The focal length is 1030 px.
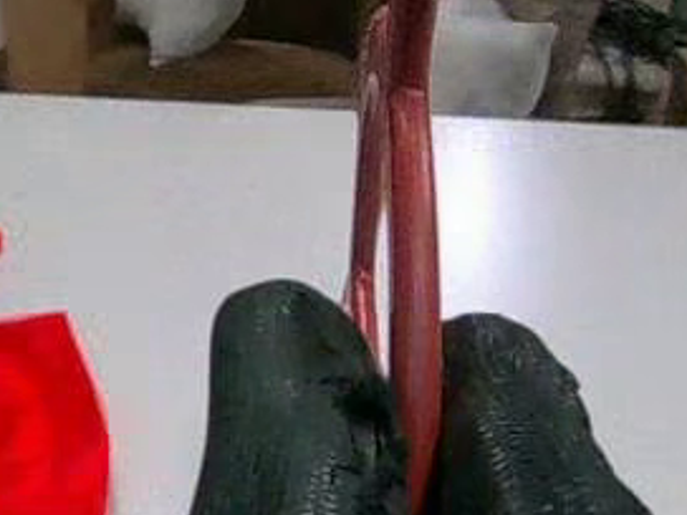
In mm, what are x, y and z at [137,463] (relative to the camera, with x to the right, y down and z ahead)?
(-74, 74, 365)

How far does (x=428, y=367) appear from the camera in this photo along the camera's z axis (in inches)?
3.12

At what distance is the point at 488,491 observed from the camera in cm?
6.9

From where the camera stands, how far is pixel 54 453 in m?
0.359

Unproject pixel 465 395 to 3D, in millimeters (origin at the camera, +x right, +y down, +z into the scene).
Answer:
(9, 11, 79)

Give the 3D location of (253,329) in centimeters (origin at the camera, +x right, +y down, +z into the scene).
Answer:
(-0.7, 0.6, 8.3)

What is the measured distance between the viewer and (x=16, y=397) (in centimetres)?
38.5

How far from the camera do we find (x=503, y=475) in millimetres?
70

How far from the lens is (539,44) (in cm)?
129.6

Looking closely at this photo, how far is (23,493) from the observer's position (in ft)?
1.103

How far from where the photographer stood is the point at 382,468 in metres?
0.069

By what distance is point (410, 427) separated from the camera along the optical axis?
0.253 ft
